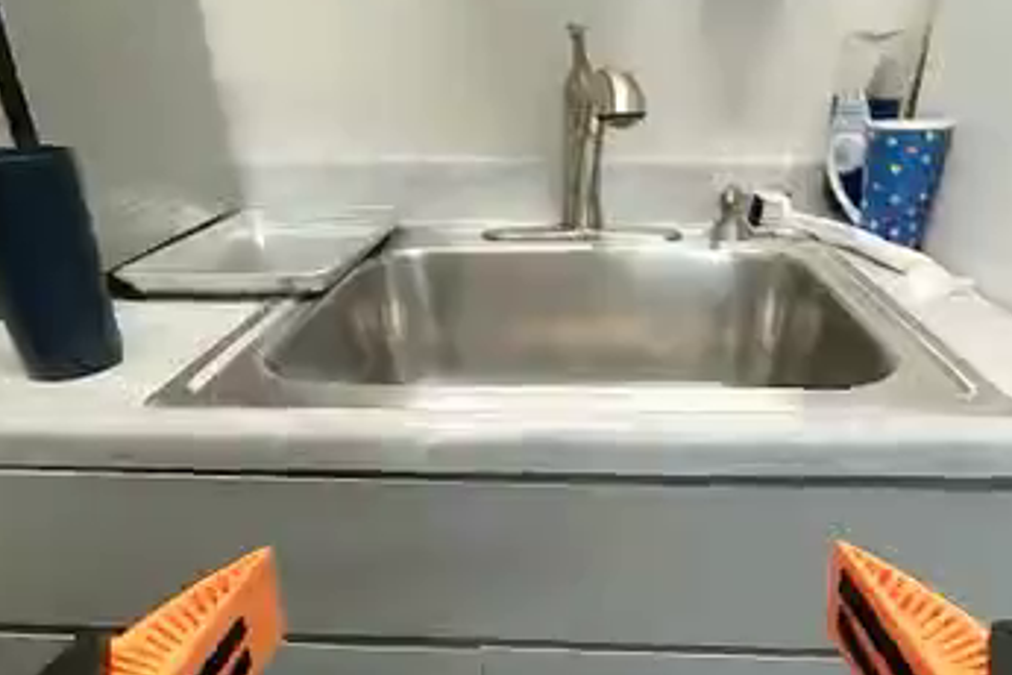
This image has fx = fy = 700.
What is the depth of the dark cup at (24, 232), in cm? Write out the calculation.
True size ~ 16.7 cm
Opposite edges: (1, 150), (66, 375)
Apparent size = sqrt((66 - 1)**2 + (375 - 150)**2) = 234 px
Distance from the camera = focal length * true size / apparent size = 700 * 16.7 / 234 = 50.0 cm
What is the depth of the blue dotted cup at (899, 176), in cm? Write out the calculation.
True size ~ 8.0 cm
Opposite edges: (866, 168), (937, 186)
Apparent size = sqrt((937 - 866)**2 + (186 - 168)**2) = 73 px
Distance from the camera = focal length * true size / apparent size = 700 * 8.0 / 73 = 76.7 cm
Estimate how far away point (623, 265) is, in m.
0.89
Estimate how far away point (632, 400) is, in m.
0.51
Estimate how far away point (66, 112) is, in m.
0.64
